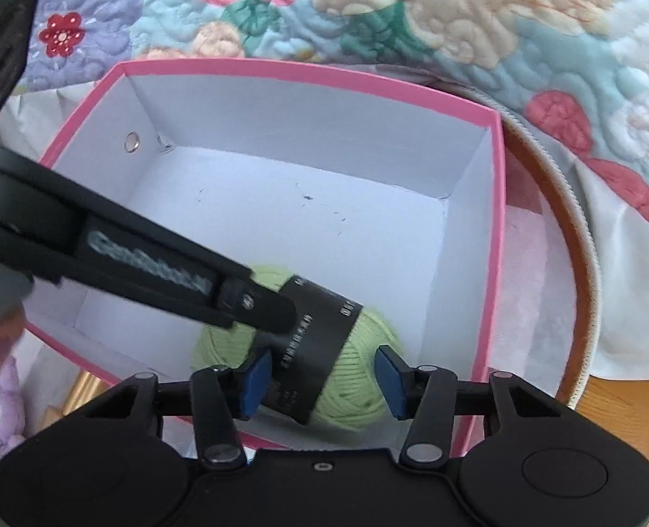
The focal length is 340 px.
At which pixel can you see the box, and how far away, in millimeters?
(308,76), 198 millimeters

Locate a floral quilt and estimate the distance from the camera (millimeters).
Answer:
(418,14), 149 millimeters

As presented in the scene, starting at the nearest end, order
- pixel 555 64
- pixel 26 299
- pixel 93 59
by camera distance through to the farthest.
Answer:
pixel 555 64, pixel 26 299, pixel 93 59

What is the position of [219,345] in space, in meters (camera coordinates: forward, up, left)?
(0.166, -0.042, 0.054)

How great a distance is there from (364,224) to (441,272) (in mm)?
73

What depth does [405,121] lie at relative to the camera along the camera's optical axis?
211 mm

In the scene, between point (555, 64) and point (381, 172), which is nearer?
point (555, 64)

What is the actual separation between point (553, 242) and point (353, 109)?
0.167 meters

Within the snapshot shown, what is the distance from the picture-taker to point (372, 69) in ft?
0.691

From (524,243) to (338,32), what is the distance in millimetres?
200

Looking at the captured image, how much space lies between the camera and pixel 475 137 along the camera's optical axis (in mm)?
199

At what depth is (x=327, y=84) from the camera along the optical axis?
20.0 centimetres

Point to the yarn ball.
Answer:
[359, 372]

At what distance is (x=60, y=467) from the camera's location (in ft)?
0.134

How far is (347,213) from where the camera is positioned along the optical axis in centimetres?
27.4

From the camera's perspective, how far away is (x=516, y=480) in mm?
43

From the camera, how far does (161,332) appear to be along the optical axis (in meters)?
0.237

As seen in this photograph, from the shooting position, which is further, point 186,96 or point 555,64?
point 186,96

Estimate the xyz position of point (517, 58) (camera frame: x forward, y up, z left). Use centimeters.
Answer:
(13.7, 11.0, -10.2)

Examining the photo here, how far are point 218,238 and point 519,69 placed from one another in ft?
0.801

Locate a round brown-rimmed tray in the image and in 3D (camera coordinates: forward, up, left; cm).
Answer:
(575, 235), at (18.2, 2.1, -16.5)
